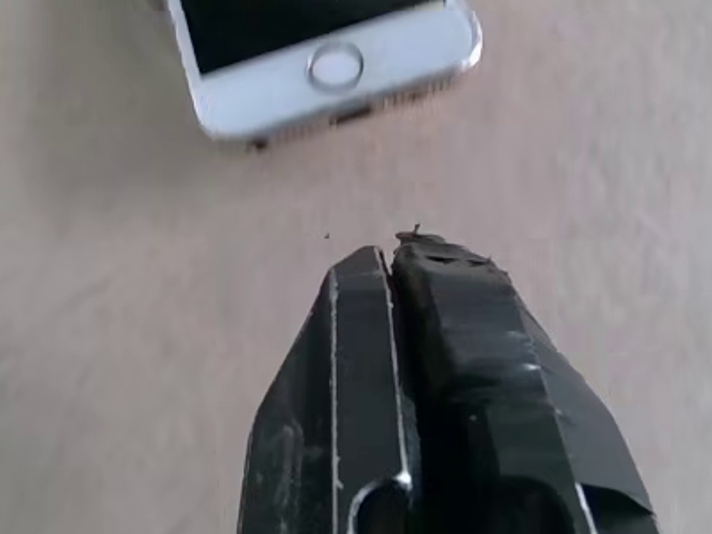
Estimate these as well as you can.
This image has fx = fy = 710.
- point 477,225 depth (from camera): 0.142 m
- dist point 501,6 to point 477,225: 0.054 m
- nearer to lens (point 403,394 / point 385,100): point 403,394
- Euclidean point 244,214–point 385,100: 0.038 m
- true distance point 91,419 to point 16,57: 0.085 m
